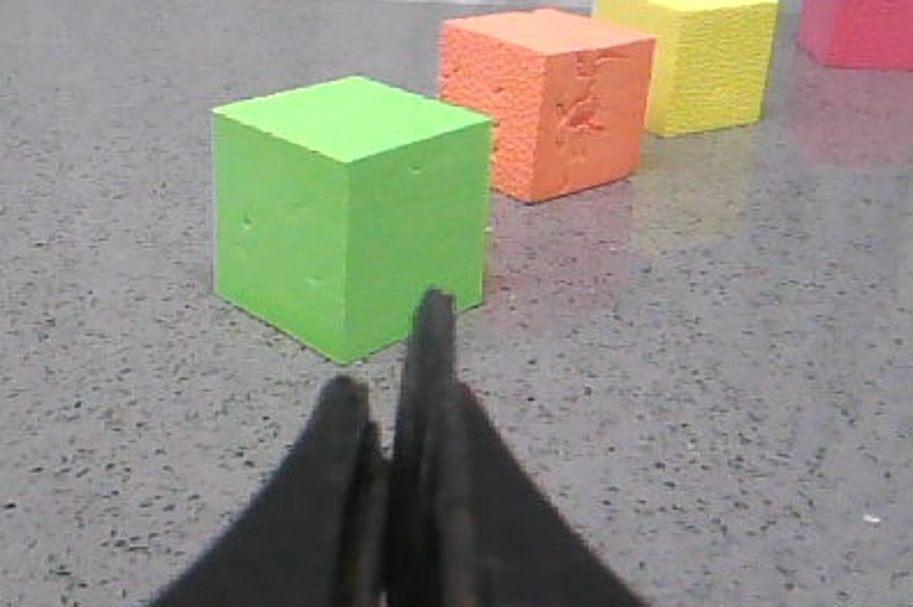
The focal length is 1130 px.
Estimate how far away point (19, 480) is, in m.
0.27
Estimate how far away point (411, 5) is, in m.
0.77
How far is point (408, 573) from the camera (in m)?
0.10
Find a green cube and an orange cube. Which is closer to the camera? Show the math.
Green cube: at (353, 179), depth ≈ 30.0 cm
Orange cube: at (559, 79), depth ≈ 42.4 cm
Depths: 30.0 < 42.4
Answer: green cube
